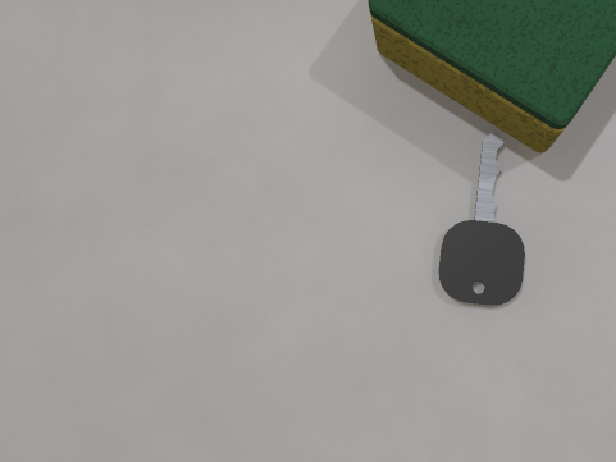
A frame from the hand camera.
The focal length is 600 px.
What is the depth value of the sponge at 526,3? 160 millimetres.
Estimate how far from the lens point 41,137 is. 222 millimetres.
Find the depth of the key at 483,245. 184 millimetres.
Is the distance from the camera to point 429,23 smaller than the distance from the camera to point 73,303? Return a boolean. True
